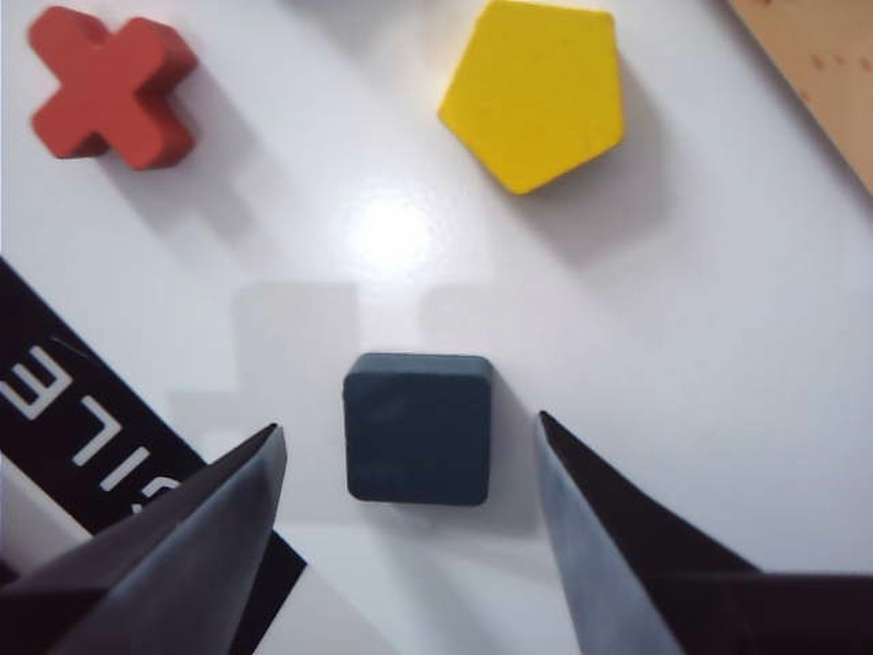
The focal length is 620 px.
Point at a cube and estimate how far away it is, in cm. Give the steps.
Pixel: (416, 425)
Edge pixels: (414, 503), (419, 354)
Apparent size = sqrt((419 - 414)^2 + (503 - 354)^2) = 149 px
Actual size ≈ 3.3 cm
Distance from the camera = focal length * actual size / apparent size = 620 * 3.3 / 149 = 13.7 cm
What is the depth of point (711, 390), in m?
0.138
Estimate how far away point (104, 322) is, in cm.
15.1
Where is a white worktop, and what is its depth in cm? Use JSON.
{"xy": [392, 228], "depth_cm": 13.7}
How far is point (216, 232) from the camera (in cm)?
14.2
